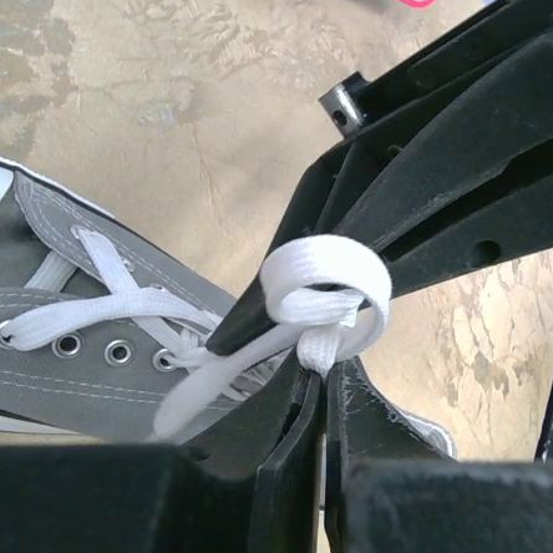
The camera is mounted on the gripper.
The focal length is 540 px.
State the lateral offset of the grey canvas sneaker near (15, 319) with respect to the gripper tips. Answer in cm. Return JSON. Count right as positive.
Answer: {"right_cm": -9.3}
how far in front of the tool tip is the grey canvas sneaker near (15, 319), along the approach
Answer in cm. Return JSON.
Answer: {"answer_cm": 1.2}
